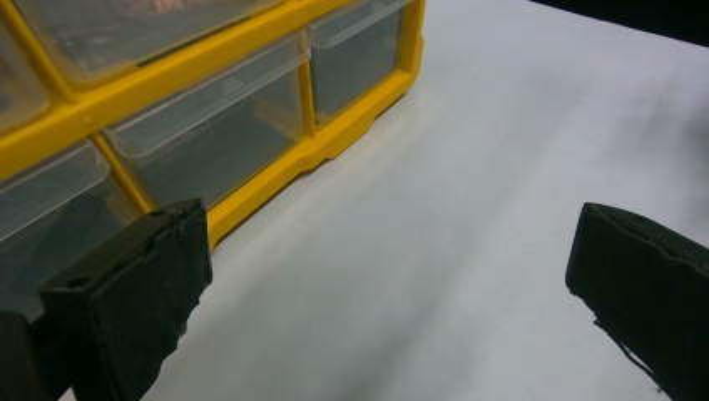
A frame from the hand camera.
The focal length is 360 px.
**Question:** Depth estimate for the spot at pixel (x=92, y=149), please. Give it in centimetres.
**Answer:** Somewhere near 14.1 cm.

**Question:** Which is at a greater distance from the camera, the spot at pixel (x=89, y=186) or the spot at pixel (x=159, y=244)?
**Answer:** The spot at pixel (x=89, y=186) is more distant.

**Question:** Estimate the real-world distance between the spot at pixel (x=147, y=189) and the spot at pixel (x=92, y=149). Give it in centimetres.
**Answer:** Somewhere around 3.8 cm.

